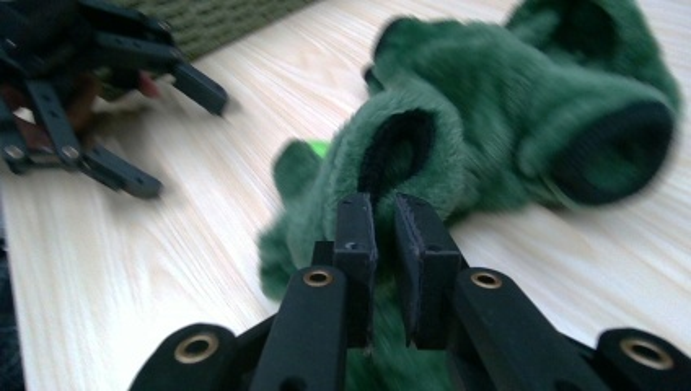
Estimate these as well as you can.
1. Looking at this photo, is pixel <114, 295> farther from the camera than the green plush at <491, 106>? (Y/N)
Y.
